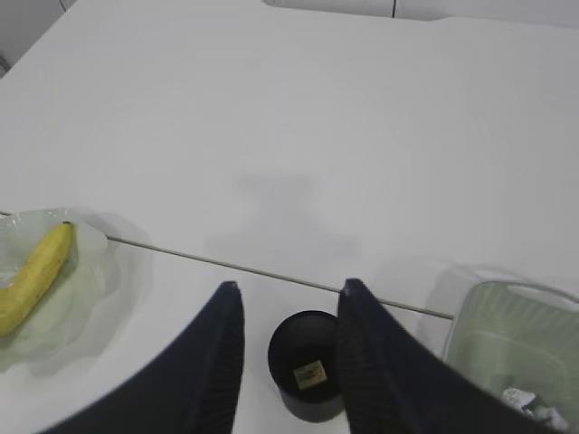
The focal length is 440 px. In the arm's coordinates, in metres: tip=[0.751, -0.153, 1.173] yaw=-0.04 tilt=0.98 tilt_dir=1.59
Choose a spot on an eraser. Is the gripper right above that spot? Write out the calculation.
Eraser: at (309, 372)
Where the gripper would land: (316, 424)
Offset right in the picture ≈ -0.004 m
Offset up in the picture ≈ 0.049 m
Picture right, in the arm's axes = (cos(yaw), sin(yaw)) = (cos(-0.04), sin(-0.04)) = (0.999, -0.040)
Picture up, in the arm's axes = (-sin(yaw), cos(yaw)) = (0.040, 0.999)
Move = offset right × picture right + offset up × picture up = -0.004 × (0.999, -0.040) + 0.049 × (0.040, 0.999) = (-0.002, 0.049) m
Goal = tip + move = (0.751, -0.153) + (-0.002, 0.049) = (0.749, -0.104) m
Distance to move = √((-0.002)² + 0.049²) = 0.049 m
Lined up (within 0.02 m)? 0.049 ≥ 0.02, so no
